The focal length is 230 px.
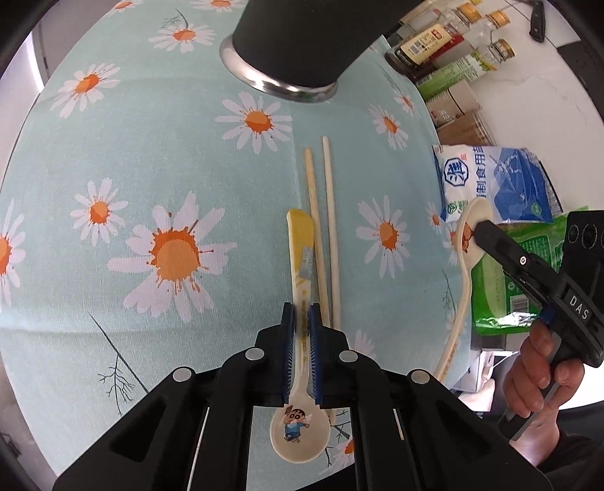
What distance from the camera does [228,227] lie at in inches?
4.85

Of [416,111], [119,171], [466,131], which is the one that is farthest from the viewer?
[416,111]

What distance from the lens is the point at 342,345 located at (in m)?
0.088

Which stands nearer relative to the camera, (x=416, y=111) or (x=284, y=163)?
(x=284, y=163)

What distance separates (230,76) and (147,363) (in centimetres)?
20.0

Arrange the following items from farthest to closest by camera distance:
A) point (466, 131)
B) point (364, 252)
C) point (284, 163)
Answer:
point (466, 131)
point (364, 252)
point (284, 163)

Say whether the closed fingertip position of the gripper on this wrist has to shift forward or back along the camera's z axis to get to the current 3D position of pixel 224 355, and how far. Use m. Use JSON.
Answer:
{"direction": "back", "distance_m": 0.020}

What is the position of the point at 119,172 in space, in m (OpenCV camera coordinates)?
(-0.103, -0.045, 0.095)

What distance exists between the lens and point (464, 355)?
0.234m

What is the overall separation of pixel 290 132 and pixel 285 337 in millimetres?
136

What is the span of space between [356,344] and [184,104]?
20.3cm

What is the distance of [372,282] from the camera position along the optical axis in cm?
16.7

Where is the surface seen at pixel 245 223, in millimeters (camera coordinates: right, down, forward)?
(-32, -16, 128)

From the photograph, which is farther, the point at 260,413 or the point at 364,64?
the point at 364,64

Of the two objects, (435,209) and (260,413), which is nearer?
(260,413)

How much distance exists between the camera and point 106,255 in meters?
0.088

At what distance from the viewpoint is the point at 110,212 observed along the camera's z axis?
0.091m

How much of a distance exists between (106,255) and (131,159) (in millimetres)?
56

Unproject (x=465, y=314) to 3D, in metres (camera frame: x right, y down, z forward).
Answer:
(0.094, 0.036, 0.108)

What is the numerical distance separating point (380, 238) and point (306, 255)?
0.075 m

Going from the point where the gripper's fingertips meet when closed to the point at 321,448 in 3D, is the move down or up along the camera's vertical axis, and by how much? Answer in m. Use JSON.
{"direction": "down", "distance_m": 0.074}

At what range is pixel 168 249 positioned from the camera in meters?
0.106

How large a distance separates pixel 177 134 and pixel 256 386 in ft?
0.458

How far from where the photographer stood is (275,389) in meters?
0.067

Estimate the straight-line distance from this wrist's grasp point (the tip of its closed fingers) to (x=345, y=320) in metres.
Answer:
0.037

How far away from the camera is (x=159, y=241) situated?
10.4 cm

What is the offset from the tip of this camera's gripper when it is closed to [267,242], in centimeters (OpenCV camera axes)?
(-2.0, -4.0, 0.2)
